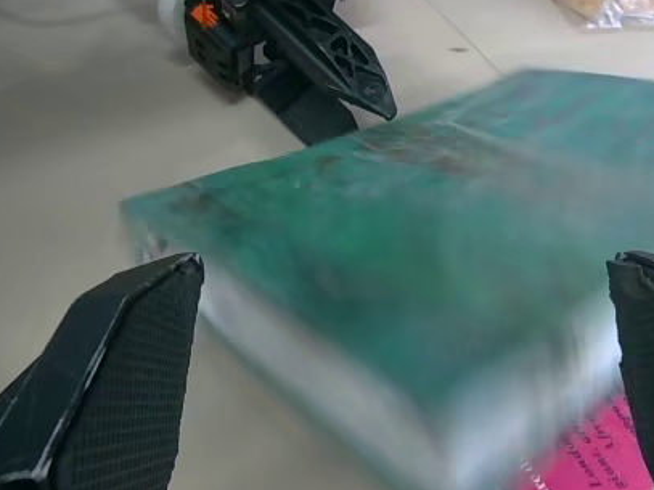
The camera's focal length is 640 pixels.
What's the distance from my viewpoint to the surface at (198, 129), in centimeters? 29.0 cm.
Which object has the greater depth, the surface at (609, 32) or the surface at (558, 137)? The surface at (609, 32).
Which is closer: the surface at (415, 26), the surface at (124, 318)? The surface at (124, 318).
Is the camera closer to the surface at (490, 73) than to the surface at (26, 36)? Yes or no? No.
